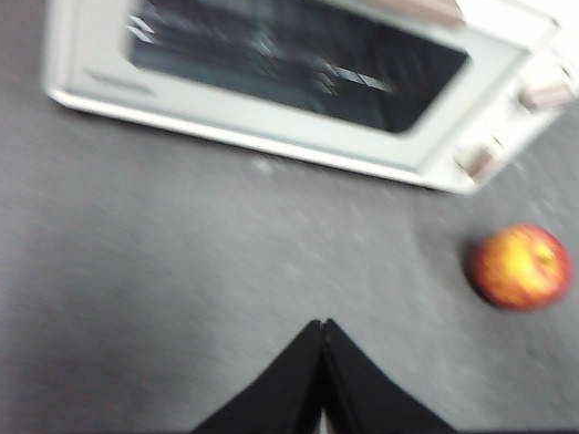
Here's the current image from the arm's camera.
- distance camera to the apple (centimetres): 42.1
- gripper opening for the apple (centimetres): 8.4
